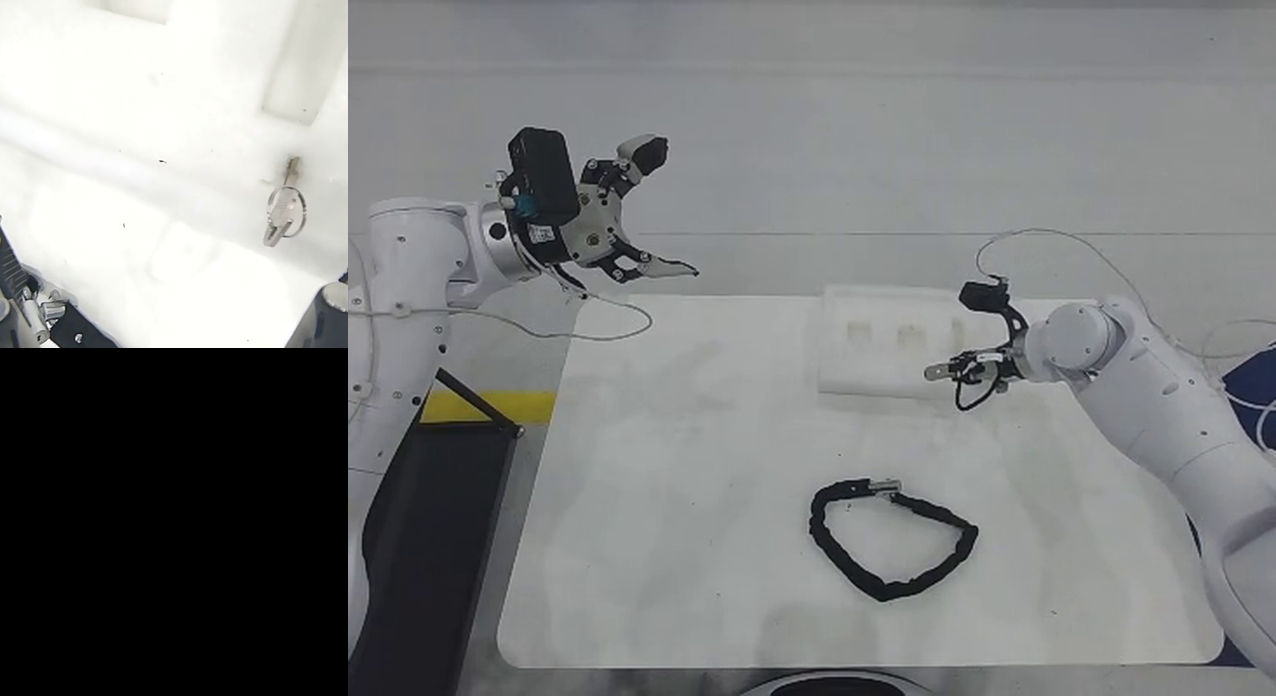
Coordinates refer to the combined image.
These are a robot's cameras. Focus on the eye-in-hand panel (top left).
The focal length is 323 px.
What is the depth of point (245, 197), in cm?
14.8
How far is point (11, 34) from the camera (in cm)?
17.2
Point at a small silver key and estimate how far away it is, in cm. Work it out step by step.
Pixel: (283, 205)
Edges: (268, 200), (305, 204)
Size in pixels = √((305 - 268)² + (204 - 200)²) = 37 px
Actual size ≈ 1.6 cm
Depth = focal length × actual size / size in pixels = 323 × 1.6 / 37 = 14.0 cm
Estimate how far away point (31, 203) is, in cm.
26.7
